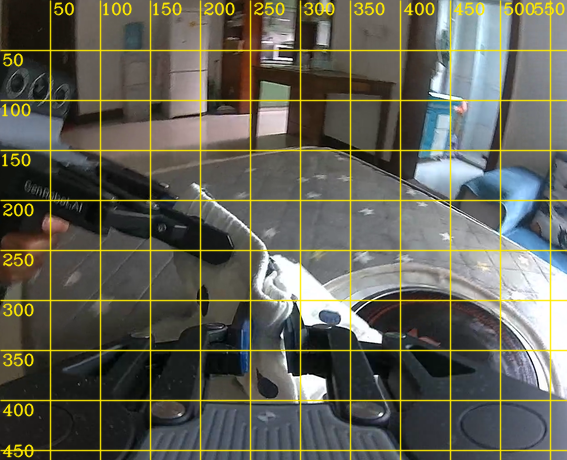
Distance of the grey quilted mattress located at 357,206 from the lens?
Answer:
56 cm or so.
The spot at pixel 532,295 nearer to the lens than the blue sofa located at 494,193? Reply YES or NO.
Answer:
YES
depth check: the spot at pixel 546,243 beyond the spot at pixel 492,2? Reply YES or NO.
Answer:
NO
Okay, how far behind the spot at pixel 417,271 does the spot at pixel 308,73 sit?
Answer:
Approximately 161 cm.
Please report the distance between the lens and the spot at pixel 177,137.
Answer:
It's roughly 340 cm from the lens.
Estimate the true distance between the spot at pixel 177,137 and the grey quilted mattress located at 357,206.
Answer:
That's roughly 326 cm.
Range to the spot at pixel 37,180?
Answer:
12 cm.
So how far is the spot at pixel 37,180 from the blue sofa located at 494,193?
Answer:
roughly 137 cm
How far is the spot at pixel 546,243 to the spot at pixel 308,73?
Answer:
Approximately 170 cm.
